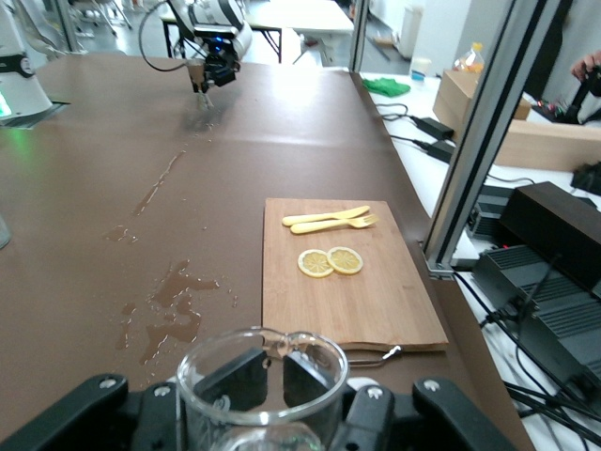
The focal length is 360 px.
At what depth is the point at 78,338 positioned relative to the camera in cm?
45.2

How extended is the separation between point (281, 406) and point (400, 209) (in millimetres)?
647

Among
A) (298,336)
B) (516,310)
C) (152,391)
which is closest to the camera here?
(152,391)

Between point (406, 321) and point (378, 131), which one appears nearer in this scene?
point (406, 321)

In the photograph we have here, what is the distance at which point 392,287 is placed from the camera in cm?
53.9

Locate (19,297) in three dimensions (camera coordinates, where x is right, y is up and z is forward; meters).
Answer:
(-0.392, -0.097, 0.496)

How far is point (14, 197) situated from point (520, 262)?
88.9 centimetres

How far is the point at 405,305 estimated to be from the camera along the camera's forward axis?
510 mm

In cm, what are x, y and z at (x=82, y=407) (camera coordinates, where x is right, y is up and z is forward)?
(-5.6, -4.6, 9.1)

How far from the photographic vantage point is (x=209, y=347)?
13.3cm

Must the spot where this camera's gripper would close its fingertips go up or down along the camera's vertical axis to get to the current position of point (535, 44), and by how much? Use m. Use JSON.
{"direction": "up", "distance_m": 0.262}

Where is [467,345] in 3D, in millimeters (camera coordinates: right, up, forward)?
(221, -159, 487)

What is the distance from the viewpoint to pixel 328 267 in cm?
55.6

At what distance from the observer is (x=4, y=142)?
0.839 meters

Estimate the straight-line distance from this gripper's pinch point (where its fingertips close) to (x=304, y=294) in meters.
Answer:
0.352

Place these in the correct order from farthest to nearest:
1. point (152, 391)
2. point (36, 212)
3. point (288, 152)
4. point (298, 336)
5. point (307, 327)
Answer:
point (288, 152) > point (36, 212) > point (307, 327) > point (298, 336) > point (152, 391)

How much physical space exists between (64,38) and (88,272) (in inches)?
55.02

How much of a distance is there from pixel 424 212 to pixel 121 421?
0.703 m

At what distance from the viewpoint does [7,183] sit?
0.709m

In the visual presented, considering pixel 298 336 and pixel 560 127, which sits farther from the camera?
pixel 560 127

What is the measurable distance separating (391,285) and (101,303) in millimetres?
411

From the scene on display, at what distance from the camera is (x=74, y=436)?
87mm

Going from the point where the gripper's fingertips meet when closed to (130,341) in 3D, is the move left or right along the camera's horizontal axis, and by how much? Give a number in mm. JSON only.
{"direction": "left", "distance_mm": 207}

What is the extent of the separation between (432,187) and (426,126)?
1.089 ft

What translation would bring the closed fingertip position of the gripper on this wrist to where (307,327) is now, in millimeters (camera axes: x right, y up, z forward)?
(17, -70, 305)

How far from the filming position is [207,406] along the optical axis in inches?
3.71
